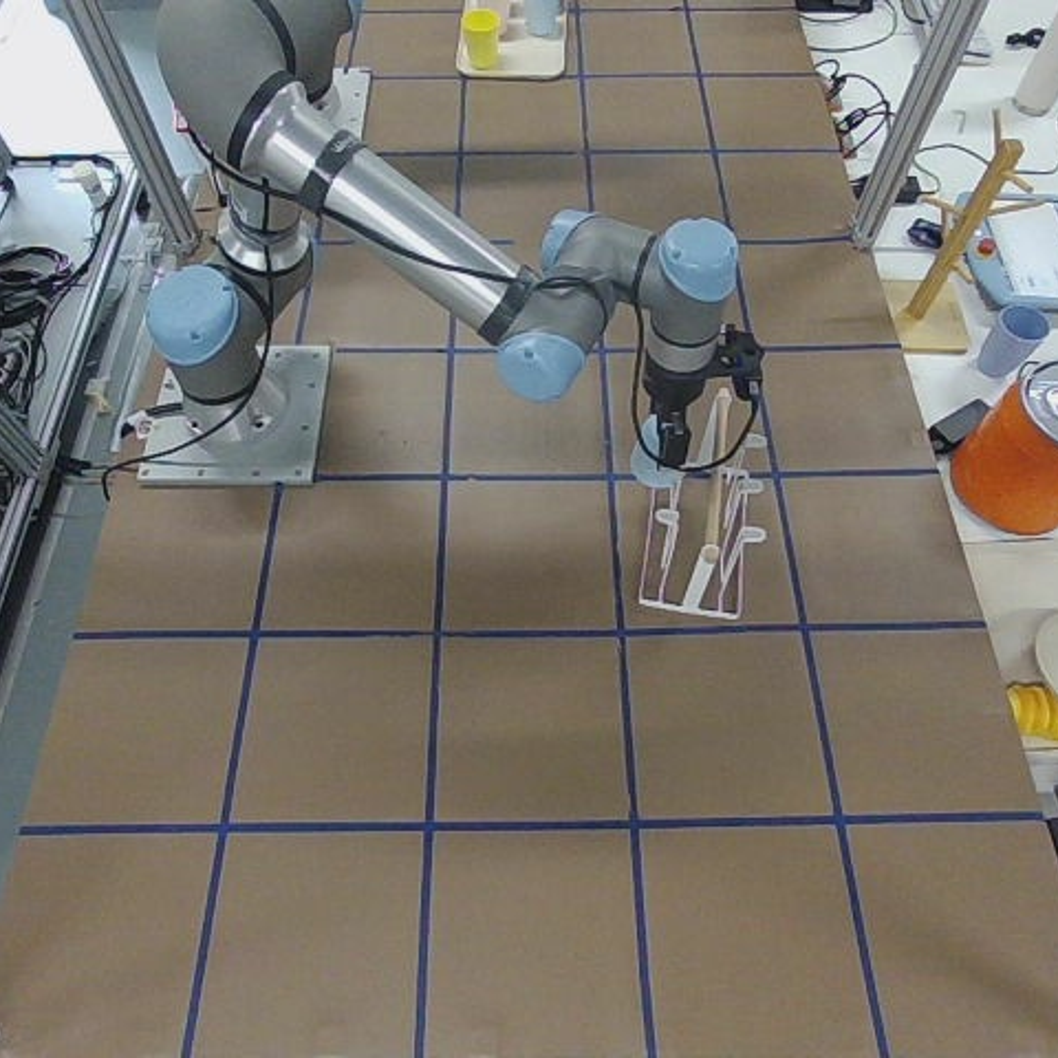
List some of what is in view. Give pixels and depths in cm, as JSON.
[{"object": "blue cup on desk", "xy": [1019, 329], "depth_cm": 130.8}, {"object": "wooden mug tree stand", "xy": [933, 300], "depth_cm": 141.9}, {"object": "orange bucket with lid", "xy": [1032, 450], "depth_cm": 107.8}, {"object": "black power adapter", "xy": [940, 437], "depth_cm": 126.1}, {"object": "aluminium frame post", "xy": [948, 42], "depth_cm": 110.0}, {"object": "yellow coiled toy", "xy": [1037, 713], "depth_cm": 104.1}]
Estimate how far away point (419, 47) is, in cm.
170.9
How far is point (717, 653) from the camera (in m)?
1.04
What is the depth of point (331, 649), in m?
1.05
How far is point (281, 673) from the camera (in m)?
1.04
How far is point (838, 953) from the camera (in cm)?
87.7
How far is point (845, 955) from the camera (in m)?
0.88
